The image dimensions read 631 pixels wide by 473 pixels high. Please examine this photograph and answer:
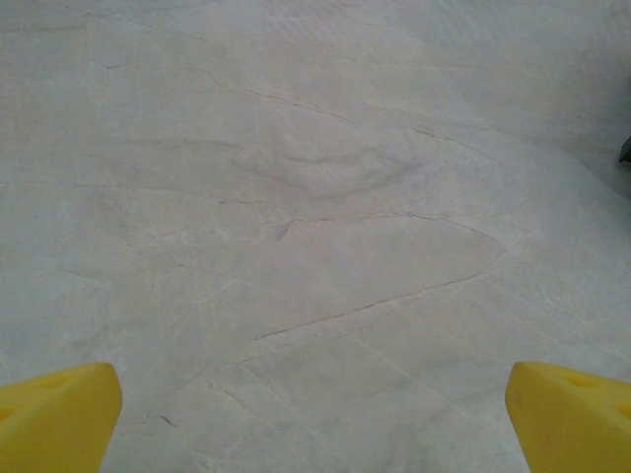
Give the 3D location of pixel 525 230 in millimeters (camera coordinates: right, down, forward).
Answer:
(102, -4, 181)

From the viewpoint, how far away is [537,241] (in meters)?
0.178

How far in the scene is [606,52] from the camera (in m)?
0.273

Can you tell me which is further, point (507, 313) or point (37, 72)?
point (37, 72)

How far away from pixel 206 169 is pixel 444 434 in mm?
159

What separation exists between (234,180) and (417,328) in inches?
4.45

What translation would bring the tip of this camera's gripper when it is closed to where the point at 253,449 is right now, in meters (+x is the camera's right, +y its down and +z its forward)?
(-0.019, 0.035, 0.035)

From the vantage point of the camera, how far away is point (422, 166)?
20.5cm

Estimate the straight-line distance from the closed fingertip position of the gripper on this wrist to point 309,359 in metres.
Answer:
0.054

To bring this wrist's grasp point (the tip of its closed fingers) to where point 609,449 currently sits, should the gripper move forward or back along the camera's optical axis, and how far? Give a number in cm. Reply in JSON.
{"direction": "back", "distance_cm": 3.0}

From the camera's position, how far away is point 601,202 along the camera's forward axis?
19.2 centimetres

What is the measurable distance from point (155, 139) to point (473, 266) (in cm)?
17.8

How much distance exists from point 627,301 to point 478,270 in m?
0.061

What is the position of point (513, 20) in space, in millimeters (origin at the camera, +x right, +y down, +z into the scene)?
(159, -170, 299)

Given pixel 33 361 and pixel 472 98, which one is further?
pixel 472 98

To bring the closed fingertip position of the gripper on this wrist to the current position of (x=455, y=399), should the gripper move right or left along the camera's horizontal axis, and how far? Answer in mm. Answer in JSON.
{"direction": "right", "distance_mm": 51}

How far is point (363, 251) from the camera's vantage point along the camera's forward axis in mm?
173

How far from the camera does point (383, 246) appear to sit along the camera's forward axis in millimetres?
175

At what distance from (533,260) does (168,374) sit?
0.160 m

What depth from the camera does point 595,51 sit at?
0.898ft

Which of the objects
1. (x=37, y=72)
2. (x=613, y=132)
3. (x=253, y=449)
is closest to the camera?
(x=253, y=449)

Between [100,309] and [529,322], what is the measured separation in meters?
0.174

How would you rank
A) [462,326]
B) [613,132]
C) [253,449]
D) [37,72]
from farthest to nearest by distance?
[37,72] → [613,132] → [462,326] → [253,449]

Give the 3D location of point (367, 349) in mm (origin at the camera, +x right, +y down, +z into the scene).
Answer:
(22, 43, 148)

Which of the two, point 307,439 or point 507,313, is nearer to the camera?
point 307,439

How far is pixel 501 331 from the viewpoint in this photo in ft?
0.500

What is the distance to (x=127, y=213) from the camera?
0.605 feet
